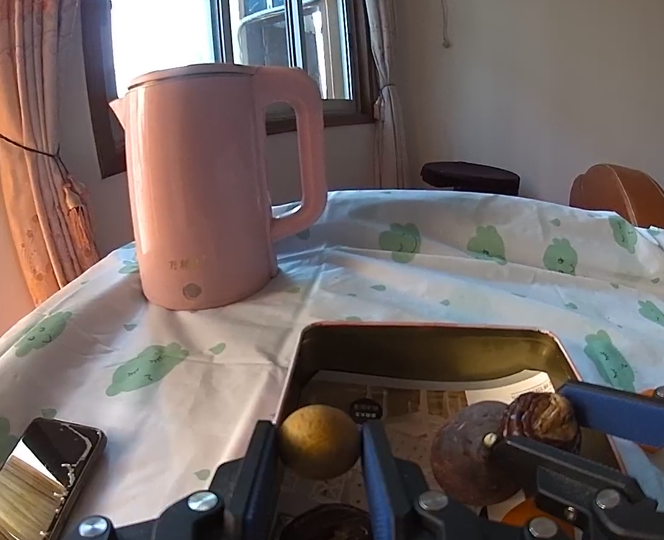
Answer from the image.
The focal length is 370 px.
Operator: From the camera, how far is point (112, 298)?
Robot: 12.2 inches.
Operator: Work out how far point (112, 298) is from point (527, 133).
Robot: 98.8 inches.
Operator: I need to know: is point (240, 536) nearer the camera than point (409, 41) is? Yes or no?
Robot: Yes.
